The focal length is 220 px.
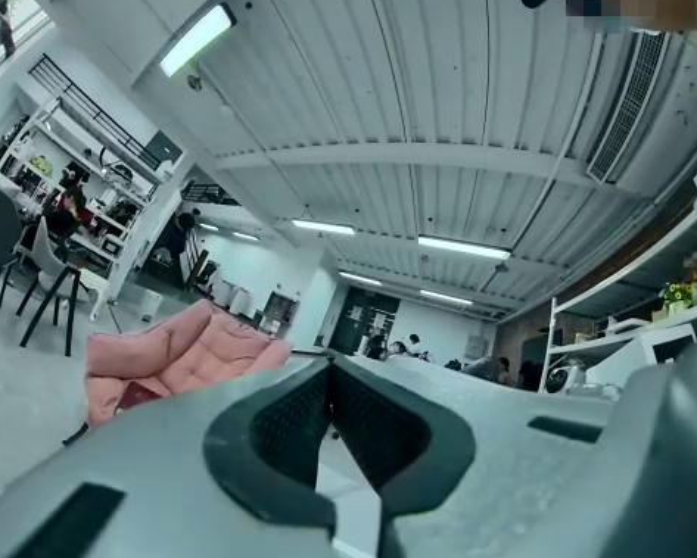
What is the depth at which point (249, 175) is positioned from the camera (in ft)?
11.399

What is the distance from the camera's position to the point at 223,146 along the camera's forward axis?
2813mm

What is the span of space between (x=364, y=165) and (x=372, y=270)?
3225 millimetres

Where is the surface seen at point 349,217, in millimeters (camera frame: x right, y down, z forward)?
(35, -1081, 3789)

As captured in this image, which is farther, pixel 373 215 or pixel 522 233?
pixel 373 215

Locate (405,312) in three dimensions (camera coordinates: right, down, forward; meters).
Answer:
(1.397, 0.835, 5.422)

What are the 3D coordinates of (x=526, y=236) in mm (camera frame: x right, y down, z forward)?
(2406, -499, 2569)

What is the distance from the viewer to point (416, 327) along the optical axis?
17.509ft

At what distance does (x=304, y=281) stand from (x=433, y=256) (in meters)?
2.848

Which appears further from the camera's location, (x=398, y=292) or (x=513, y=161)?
(x=398, y=292)

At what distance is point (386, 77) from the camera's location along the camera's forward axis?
1339 millimetres

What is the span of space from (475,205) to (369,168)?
1365 mm

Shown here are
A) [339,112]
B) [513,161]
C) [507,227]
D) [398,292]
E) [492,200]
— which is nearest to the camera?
[513,161]

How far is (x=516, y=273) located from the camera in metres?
3.497

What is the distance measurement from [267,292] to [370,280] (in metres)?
2.501

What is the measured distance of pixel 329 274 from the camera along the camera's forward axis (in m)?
5.429

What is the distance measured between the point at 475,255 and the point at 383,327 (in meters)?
2.683

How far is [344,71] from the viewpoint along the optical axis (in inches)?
53.88

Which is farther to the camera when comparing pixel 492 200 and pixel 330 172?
pixel 330 172

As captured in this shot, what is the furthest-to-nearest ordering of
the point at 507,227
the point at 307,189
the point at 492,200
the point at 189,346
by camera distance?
1. the point at 307,189
2. the point at 507,227
3. the point at 492,200
4. the point at 189,346

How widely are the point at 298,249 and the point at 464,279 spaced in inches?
151.28

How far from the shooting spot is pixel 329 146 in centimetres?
226.2

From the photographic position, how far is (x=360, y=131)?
1.977 meters
